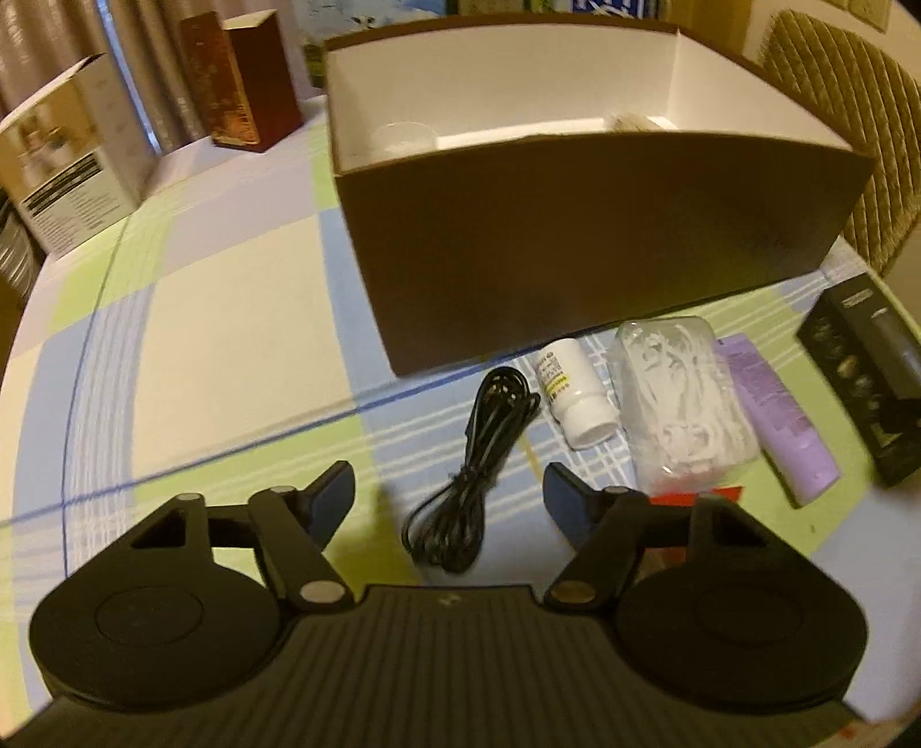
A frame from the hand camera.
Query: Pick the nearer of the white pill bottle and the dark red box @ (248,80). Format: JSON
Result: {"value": "white pill bottle"}
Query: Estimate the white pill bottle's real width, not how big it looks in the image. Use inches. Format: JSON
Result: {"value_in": 1}
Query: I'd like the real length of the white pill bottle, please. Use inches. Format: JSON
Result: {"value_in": 2}
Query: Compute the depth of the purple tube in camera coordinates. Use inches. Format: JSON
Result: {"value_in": 7}
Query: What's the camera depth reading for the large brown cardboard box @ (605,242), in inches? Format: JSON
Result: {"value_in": 7}
